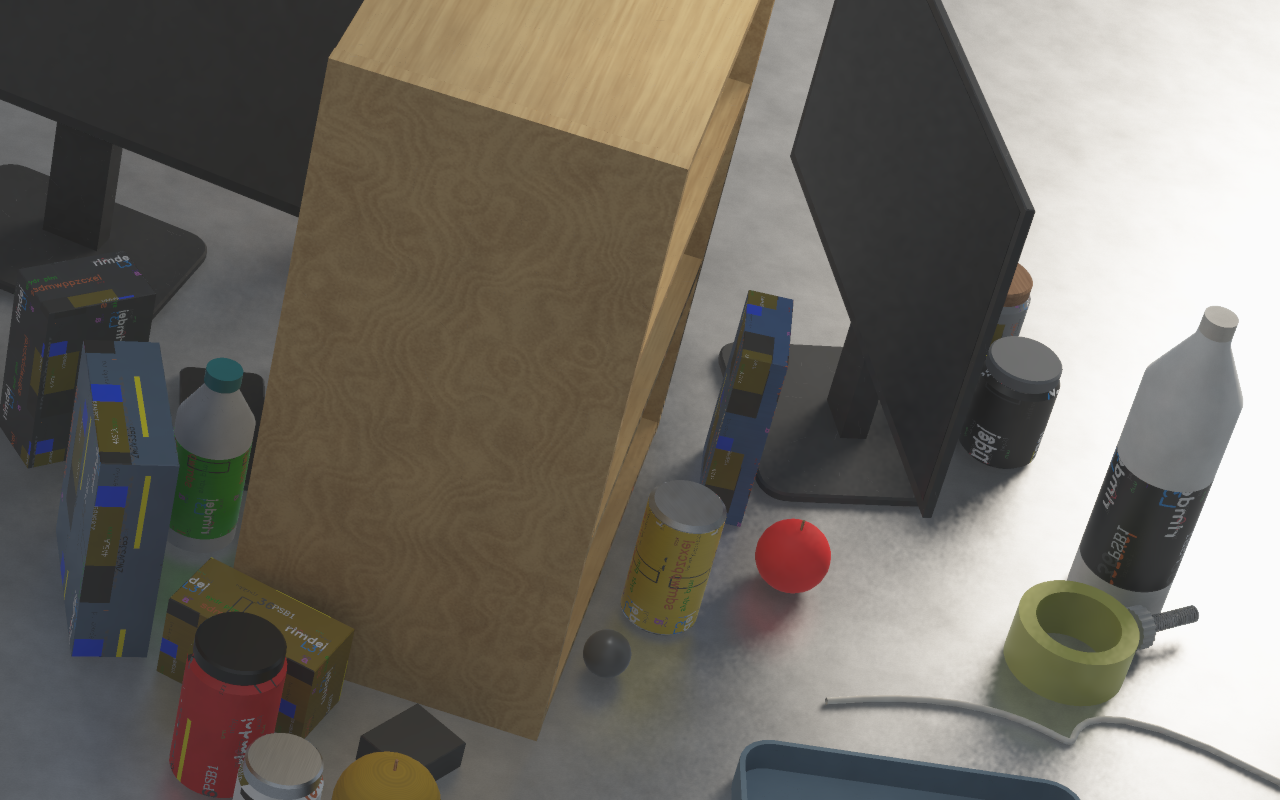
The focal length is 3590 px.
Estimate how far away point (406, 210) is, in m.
2.610
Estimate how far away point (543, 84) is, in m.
2.583
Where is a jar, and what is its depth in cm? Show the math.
Location: (1012, 403)
Opposite edges: (991, 465), (1034, 340)
Apparent size = √((1034 − 991)² + (465 − 340)²) = 132 px
Real size ≈ 12.0 cm
Depth = focal length × real size ÷ apparent size = 3590 × 12.0 ÷ 132 = 326.4 cm
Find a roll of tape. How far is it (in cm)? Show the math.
Location: (1061, 662)
Opposite edges: (1012, 621), (1129, 664)
Apparent size = √((1129 − 1012)² + (664 − 621)²) = 125 px
Real size ≈ 10.5 cm
Depth = focal length × real size ÷ apparent size = 3590 × 10.5 ÷ 125 = 301.6 cm
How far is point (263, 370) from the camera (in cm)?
317.3
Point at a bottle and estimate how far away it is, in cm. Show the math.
Location: (1163, 467)
Opposite edges: (1120, 435), (1216, 473)
Apparent size = √((1216 − 1120)² + (473 − 435)²) = 103 px
Real size ≈ 8.8 cm
Depth = focal length × real size ÷ apparent size = 3590 × 8.8 ÷ 103 = 306.7 cm
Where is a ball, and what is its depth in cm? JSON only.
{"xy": [607, 653], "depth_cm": 292.5}
